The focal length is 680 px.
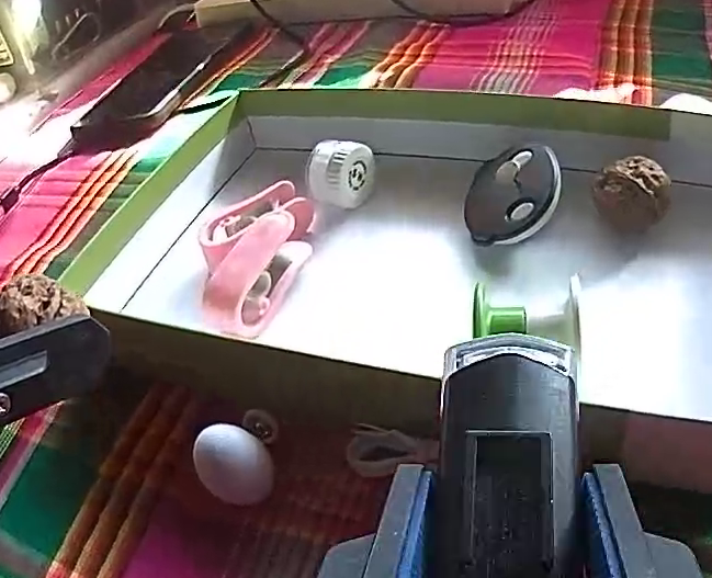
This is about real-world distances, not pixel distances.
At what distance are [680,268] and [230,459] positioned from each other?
164mm

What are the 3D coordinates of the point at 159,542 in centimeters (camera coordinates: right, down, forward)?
(-6.3, 7.5, 19.0)

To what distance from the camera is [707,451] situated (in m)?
0.145

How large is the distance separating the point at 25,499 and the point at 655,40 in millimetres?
406

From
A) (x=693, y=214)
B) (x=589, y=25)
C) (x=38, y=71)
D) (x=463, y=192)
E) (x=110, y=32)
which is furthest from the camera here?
(x=110, y=32)

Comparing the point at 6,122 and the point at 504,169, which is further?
the point at 6,122

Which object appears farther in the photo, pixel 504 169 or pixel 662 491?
pixel 504 169

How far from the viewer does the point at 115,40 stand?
0.585 m

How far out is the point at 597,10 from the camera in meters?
0.411

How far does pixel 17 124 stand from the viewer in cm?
49.5

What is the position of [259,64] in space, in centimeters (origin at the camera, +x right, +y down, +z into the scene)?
(-7.0, -15.1, 44.1)

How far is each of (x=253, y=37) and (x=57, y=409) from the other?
33.8 centimetres

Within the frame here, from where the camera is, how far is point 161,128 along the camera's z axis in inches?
15.42

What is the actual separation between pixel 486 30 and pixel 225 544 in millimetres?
350

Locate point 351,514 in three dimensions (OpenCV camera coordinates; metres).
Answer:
(-0.003, 0.063, 0.183)

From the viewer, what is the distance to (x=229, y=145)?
0.320m

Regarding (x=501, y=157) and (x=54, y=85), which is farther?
(x=54, y=85)

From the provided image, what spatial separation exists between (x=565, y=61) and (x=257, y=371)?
263mm

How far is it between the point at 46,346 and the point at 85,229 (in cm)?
20.2

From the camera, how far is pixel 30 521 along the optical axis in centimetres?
20.6

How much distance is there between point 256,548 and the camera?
182mm

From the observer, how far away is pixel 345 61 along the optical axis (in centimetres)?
40.3

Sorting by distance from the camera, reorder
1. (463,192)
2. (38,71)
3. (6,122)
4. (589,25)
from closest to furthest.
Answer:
(463,192) → (589,25) → (6,122) → (38,71)
